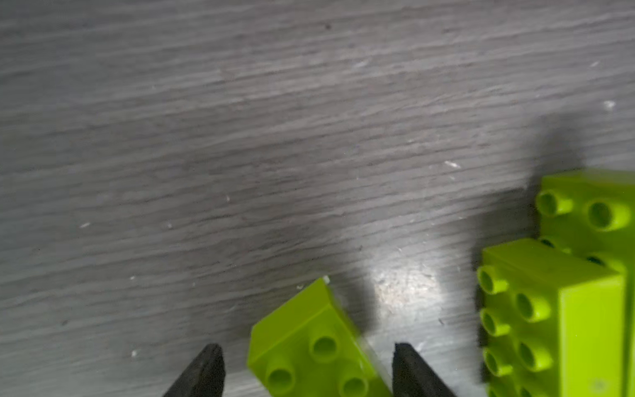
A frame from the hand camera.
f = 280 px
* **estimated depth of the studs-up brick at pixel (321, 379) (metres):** 0.081
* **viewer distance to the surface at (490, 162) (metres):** 0.104
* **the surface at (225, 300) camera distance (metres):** 0.099
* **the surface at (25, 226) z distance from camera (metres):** 0.086
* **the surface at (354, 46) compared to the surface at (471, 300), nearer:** surface at (354, 46)
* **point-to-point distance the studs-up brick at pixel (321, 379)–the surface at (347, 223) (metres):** 0.047
